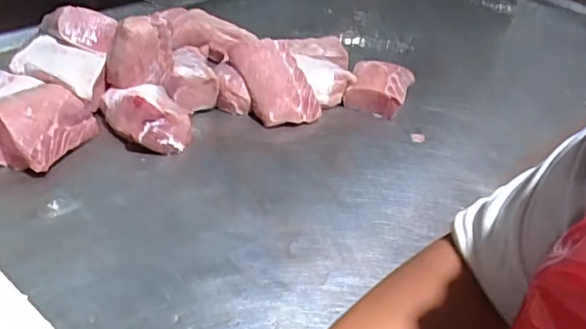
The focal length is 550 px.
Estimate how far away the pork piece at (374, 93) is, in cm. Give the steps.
Opposite edges: (352, 69), (411, 86)
Real span ~ 13.2 cm
Apparent span = sqrt((411 - 352)**2 + (86 - 69)**2) = 61 px
Depth = focal length * real span / apparent span = 550 * 13.2 / 61 = 119.0 cm
